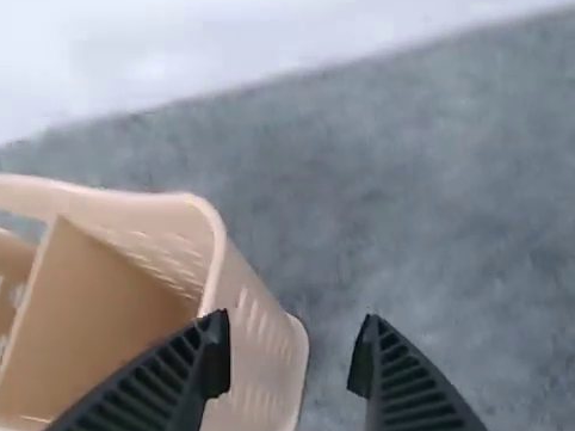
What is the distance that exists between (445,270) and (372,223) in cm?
4.6

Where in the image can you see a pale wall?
(237, 29)

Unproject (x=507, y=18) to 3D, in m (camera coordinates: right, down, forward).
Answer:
(0.127, -0.114, 0.327)

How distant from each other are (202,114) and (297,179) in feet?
0.282

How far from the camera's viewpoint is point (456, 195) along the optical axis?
299 millimetres

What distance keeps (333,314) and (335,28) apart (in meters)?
0.175

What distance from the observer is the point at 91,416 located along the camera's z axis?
0.088m

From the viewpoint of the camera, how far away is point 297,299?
0.301 m

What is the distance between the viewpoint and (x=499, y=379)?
266 mm

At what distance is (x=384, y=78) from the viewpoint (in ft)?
1.098

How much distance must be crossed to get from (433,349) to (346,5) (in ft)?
0.654

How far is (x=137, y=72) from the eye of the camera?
1.169 feet

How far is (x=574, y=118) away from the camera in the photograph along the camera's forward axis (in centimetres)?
29.7

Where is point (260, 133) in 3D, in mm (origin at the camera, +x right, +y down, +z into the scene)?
(-17, -52, 344)

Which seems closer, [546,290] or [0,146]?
[546,290]

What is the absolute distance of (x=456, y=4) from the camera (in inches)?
12.93

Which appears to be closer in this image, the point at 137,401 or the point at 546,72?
the point at 137,401
